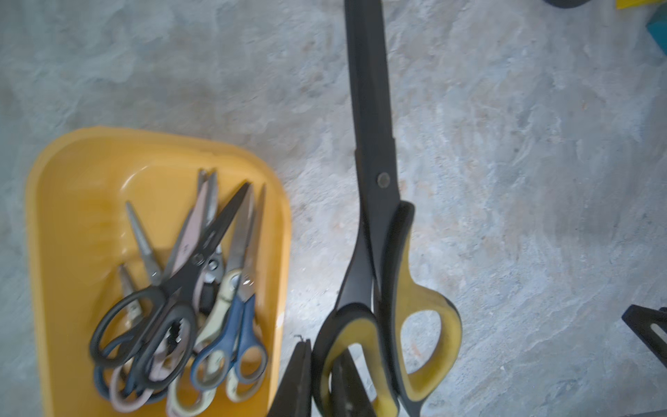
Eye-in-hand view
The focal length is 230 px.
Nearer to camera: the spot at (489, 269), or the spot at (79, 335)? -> It's the spot at (79, 335).
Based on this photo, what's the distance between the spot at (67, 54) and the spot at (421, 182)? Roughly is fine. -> My estimate is 13 inches.
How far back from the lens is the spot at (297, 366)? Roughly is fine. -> About 3 inches from the camera.
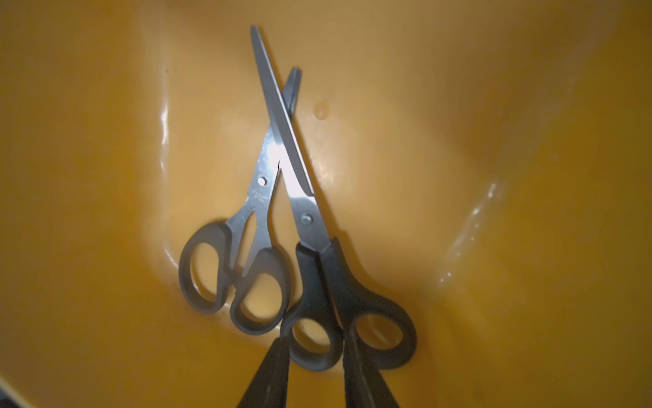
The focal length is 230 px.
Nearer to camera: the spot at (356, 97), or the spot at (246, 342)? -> It's the spot at (356, 97).
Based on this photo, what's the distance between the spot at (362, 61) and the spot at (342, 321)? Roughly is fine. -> My estimate is 4 inches.
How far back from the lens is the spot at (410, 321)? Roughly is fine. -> About 4 inches from the camera.
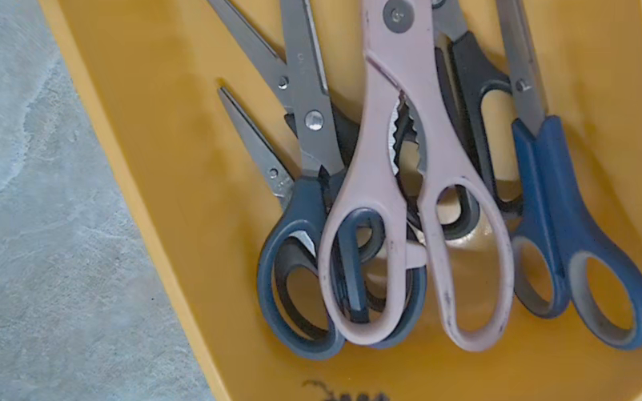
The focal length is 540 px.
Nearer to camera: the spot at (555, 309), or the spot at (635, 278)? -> It's the spot at (635, 278).
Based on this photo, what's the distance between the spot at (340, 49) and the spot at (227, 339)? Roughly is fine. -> My estimate is 4 inches.
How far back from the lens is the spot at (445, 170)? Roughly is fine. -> About 7 inches from the camera.
